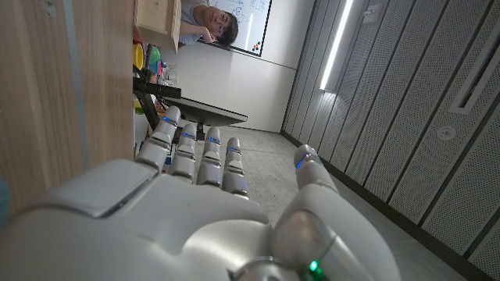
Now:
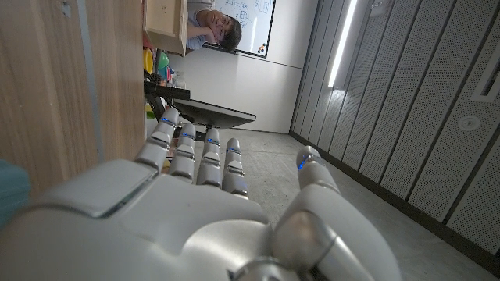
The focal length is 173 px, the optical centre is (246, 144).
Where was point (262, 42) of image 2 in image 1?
[257, 40]
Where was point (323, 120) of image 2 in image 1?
[314, 121]
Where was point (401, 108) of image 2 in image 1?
[388, 113]
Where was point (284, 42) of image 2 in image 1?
[279, 42]
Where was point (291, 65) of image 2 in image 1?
[285, 65]
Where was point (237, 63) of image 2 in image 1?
[231, 60]
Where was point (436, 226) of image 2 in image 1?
[412, 228]
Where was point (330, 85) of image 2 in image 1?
[322, 87]
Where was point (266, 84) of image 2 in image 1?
[259, 83]
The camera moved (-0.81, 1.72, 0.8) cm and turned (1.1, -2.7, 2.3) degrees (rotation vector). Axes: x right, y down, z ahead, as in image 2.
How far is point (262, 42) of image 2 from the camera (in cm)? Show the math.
In image 1: (257, 40)
Lens distortion: small, but non-square pixels can throw off triangulation
Estimated depth ≈ 195.8 cm
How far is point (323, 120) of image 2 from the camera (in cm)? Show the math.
In image 1: (314, 121)
Lens distortion: small
With the camera's turn undone = (314, 121) rotated by (-1.1, 2.7, -2.3) degrees = (322, 121)
Shift in x = 322 − 323 = -1 px, too small to triangulate
Estimated depth ≈ 197.5 cm
